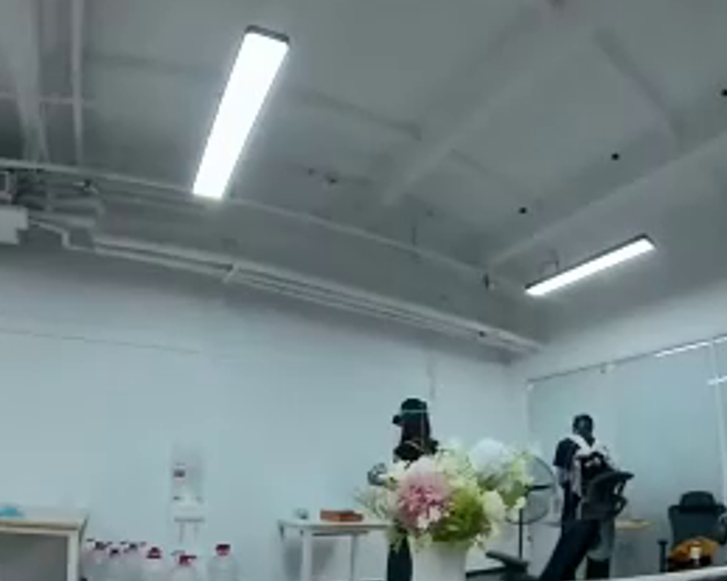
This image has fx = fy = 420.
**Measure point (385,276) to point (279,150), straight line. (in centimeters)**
It's about 169.7 cm.

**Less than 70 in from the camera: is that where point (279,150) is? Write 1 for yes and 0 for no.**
0

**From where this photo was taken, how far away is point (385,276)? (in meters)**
Somewhere near 4.572 m.

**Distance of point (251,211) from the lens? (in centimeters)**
That's 393.5 cm.

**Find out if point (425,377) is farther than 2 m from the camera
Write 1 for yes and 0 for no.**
1

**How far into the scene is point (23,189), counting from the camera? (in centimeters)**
Looks like 260.5 cm.

